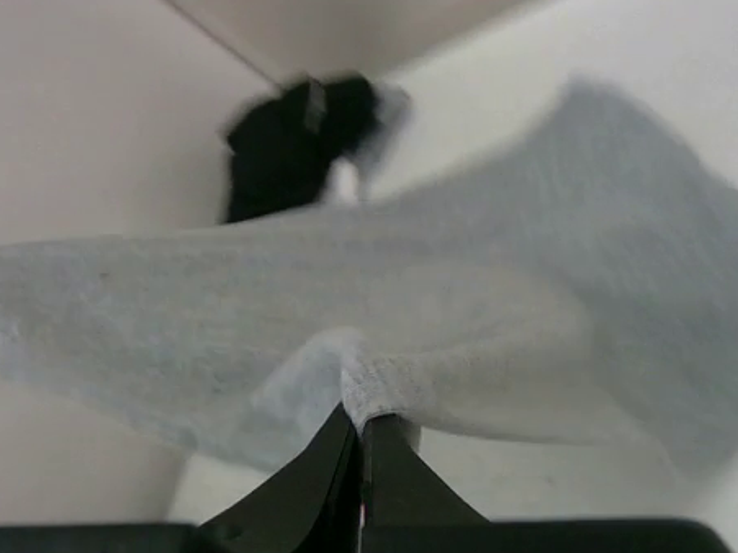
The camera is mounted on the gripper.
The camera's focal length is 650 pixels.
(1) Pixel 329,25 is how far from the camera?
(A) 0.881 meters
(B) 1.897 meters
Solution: A
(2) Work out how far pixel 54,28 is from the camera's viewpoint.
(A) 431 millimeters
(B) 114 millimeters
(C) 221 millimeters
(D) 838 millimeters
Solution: D
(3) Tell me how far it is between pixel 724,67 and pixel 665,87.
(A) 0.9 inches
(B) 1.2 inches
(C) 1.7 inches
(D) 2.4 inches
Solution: C
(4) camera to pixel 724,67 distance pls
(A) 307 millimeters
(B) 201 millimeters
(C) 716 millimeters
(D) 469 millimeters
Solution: D
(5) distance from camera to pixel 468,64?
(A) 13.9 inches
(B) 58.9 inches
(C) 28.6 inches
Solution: C
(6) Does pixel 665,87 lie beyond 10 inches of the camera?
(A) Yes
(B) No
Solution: A
